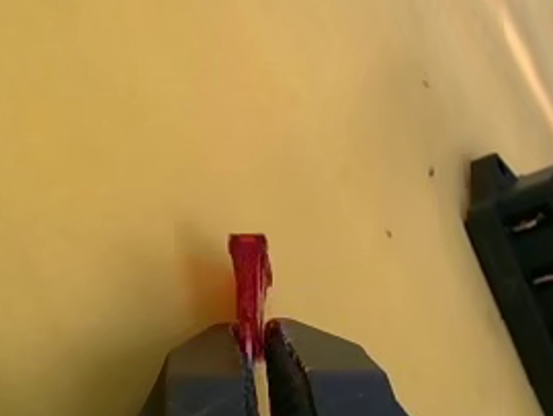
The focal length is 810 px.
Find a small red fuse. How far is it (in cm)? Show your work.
Location: (246, 275)
Opposite edges: (247, 235), (260, 359)
Apparent span = sqrt((260 - 247)**2 + (359 - 235)**2) = 125 px
Real span ~ 1.6 cm
Distance from the camera = focal length * real span / apparent span = 810 * 1.6 / 125 = 10.4 cm
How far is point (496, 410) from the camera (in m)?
0.181
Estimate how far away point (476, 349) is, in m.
0.182
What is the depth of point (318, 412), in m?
0.073
